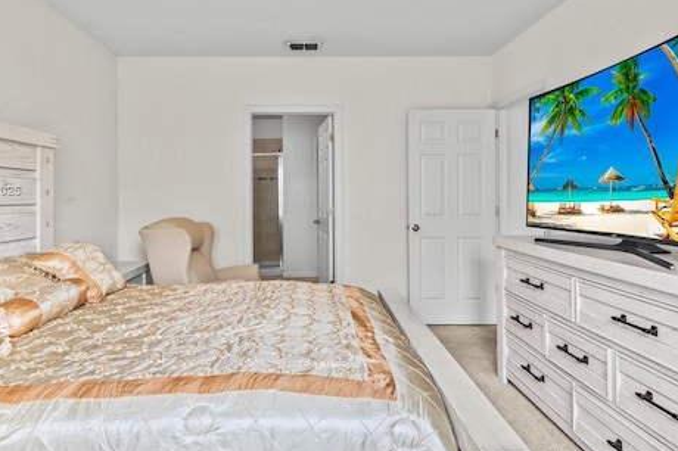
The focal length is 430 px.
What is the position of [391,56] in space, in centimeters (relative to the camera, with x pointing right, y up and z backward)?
(47, 156, -388)

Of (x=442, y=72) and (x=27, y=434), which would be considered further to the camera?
(x=442, y=72)

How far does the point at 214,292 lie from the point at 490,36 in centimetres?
291

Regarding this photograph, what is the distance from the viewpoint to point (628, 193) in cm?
205

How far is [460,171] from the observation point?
396 centimetres

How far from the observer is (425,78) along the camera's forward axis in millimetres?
3949

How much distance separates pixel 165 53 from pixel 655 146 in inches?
140

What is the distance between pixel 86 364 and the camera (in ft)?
4.51

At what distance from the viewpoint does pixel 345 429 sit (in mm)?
1215

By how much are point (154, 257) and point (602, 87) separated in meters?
2.90

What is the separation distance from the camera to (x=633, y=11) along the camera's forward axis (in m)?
2.33

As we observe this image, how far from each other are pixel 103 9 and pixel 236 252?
2203 millimetres

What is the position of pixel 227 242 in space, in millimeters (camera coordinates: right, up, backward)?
(-1035, -149, -3880)

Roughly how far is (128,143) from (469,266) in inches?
130

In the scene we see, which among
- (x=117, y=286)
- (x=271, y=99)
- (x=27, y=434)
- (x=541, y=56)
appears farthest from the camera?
(x=271, y=99)

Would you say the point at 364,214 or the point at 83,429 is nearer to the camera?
the point at 83,429

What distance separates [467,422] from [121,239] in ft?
11.5

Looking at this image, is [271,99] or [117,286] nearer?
[117,286]

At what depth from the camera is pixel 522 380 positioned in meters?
2.67

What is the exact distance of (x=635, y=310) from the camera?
1.77 meters

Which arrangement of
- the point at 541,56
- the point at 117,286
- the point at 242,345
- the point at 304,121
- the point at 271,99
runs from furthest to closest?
1. the point at 304,121
2. the point at 271,99
3. the point at 541,56
4. the point at 117,286
5. the point at 242,345

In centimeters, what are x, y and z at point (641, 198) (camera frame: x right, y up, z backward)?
(130, 13, -197)

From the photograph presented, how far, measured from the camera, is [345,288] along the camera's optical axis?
2.56m
